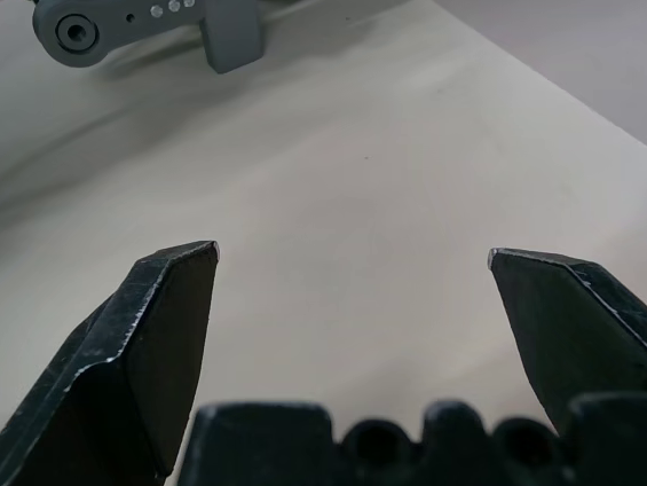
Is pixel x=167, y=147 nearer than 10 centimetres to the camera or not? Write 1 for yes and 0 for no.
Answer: 0
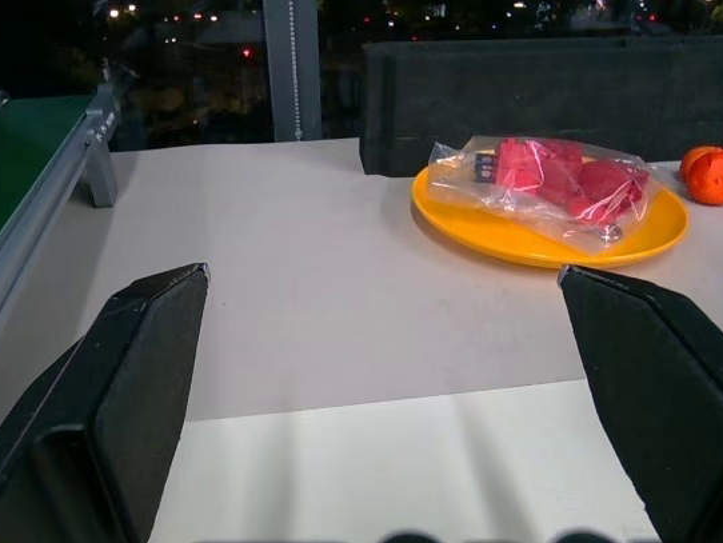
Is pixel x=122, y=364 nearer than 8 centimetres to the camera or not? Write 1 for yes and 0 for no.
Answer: 1
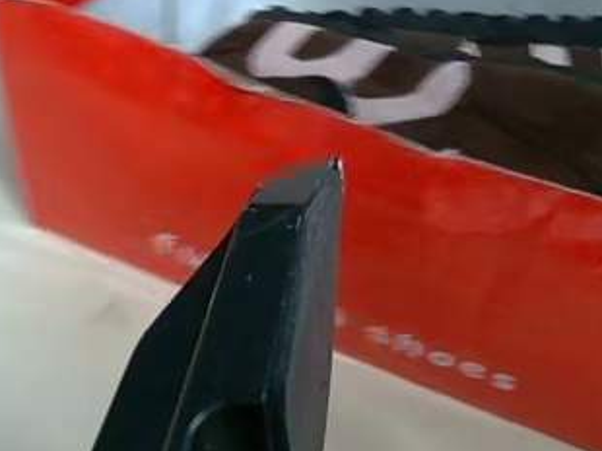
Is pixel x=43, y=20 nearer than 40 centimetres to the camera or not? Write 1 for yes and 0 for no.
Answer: 1
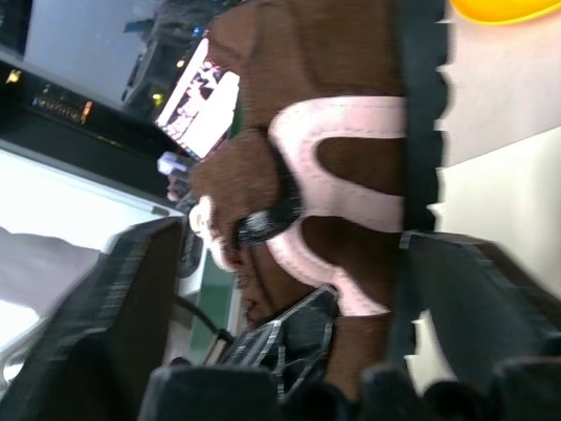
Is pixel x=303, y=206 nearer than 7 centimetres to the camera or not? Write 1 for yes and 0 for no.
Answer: 0
